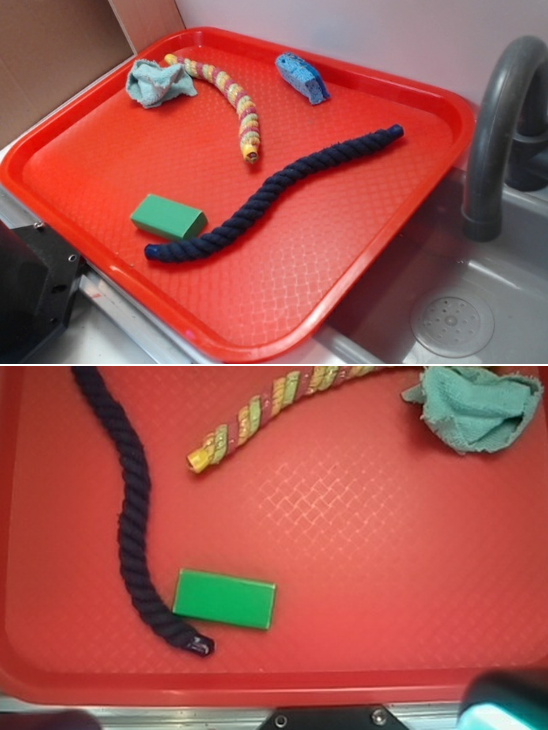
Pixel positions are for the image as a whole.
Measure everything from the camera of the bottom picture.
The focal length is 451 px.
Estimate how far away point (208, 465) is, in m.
0.294
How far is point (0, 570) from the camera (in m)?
0.290
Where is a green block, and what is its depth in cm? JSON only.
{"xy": [224, 599], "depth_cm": 28.4}
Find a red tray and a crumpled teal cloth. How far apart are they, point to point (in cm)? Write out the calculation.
Red tray: at (290, 659), depth ≈ 29.1 cm
Crumpled teal cloth: at (472, 408), depth ≈ 28.6 cm
Difference in the image plane ≈ 20.1 cm
Depth difference = 29.1 - 28.6 = 0.5 cm
Straight-line distance = √(difference in the image plane² + depth difference²) = √(20.1² + 0.5²) = 20.1 cm
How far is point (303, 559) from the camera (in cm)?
29.9
